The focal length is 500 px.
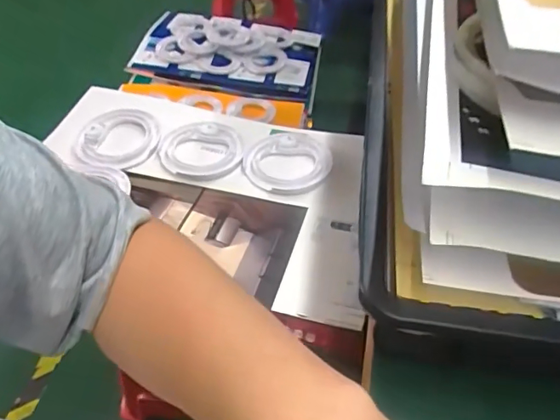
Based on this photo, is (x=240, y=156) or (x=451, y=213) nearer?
(x=451, y=213)

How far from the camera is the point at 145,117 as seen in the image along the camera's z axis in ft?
2.670

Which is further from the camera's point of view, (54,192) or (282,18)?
(282,18)

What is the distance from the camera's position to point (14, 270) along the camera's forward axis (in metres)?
0.259

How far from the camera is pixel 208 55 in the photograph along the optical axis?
4.788 feet

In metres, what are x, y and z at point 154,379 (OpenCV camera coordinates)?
(-0.076, 0.102, 0.300)

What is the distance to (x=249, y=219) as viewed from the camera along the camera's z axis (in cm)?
69.0

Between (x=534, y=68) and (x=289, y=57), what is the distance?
1409 millimetres

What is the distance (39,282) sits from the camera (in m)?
0.269

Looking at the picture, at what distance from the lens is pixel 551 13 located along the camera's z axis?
235 mm

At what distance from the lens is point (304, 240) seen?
0.665 meters

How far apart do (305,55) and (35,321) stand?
1.386 meters

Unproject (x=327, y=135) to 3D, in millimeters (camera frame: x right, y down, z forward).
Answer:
(78, -123, 819)

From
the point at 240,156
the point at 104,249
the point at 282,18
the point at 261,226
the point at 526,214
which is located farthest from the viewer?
the point at 282,18

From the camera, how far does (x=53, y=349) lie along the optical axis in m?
0.327

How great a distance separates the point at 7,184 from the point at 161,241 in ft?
0.331

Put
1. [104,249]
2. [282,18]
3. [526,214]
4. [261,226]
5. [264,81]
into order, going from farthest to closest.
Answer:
[282,18] > [264,81] > [261,226] > [104,249] > [526,214]

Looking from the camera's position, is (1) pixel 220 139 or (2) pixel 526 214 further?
(1) pixel 220 139

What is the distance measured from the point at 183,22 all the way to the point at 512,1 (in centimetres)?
152.6

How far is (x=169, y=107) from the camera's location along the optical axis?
2.798ft

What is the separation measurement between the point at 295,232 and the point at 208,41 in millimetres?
973

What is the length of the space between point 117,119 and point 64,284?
0.584 metres

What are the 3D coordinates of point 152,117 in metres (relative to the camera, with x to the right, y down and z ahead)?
(-0.210, -0.153, 0.822)
